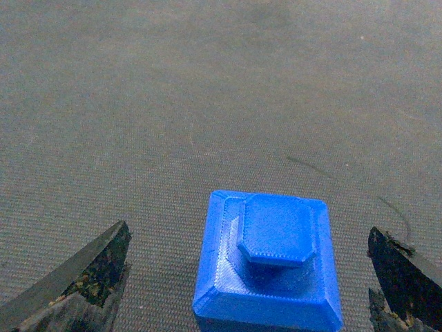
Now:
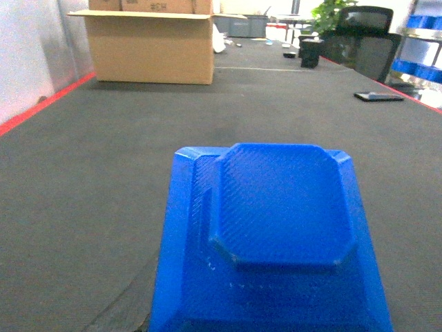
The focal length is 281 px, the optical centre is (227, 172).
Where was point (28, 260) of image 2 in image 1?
out of view
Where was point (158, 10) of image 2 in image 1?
out of view
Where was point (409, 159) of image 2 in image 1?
out of view
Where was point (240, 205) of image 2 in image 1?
moved
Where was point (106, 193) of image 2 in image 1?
[16, 111]
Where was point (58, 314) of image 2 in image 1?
out of view
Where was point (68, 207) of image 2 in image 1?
out of view
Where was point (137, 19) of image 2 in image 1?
out of view
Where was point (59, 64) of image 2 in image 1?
out of view
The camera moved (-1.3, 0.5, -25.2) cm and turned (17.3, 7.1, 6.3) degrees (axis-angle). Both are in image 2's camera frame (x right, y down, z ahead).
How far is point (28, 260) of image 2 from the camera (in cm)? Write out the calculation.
Match in image 1: out of view, so can't triangulate
Estimated depth ≈ 35.3 cm
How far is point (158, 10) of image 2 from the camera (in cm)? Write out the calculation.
Match in image 1: out of view, so can't triangulate
Estimated depth ≈ 100.4 cm
